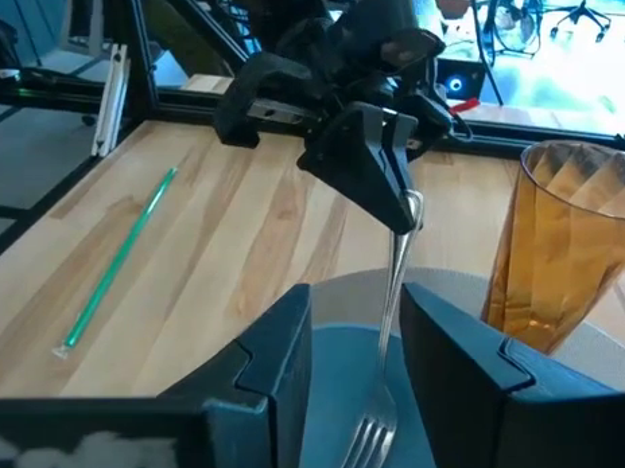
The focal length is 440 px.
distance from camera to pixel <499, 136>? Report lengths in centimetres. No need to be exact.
63 centimetres.

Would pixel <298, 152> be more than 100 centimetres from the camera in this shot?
Nope.

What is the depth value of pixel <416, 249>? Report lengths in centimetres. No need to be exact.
45 centimetres.

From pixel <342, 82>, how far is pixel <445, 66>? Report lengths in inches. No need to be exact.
71 inches.

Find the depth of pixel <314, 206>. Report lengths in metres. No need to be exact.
0.50 metres.

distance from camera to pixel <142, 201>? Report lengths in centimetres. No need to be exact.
50 centimetres.

